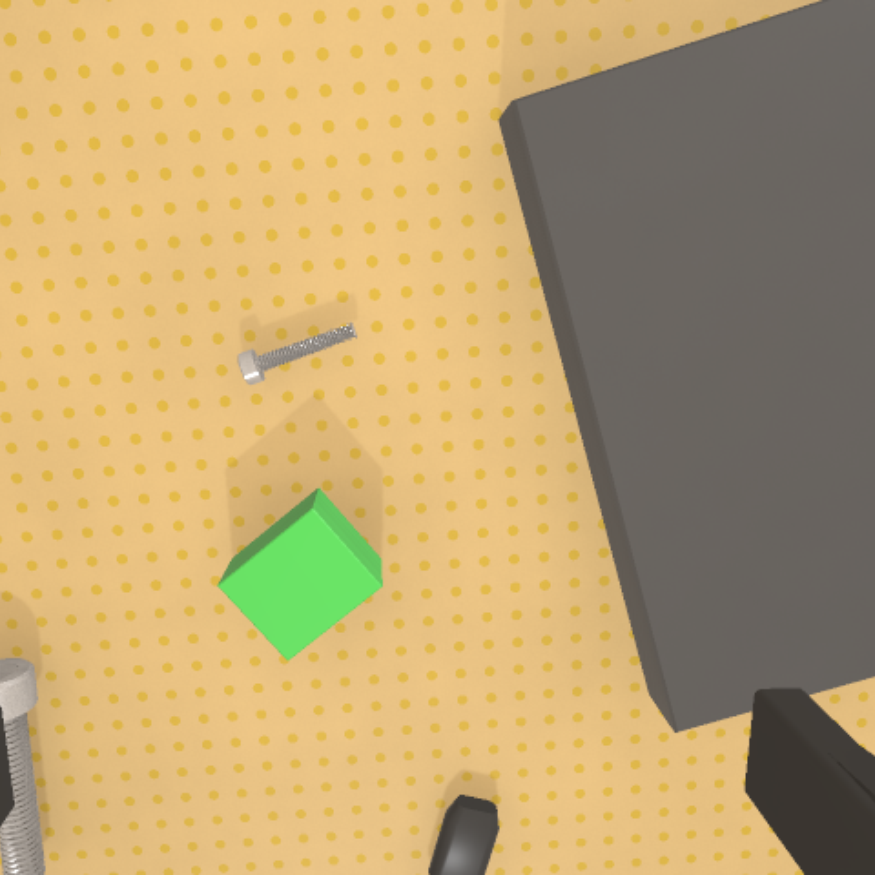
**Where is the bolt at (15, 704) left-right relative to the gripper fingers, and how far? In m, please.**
0.106 m left.

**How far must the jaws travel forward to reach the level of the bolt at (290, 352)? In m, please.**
About 0.121 m.

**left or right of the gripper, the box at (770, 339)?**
Right.

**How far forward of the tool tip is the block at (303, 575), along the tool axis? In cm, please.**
About 10.4 cm.

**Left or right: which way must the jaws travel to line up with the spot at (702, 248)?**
Right.

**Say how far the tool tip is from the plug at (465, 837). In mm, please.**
About 164 mm.

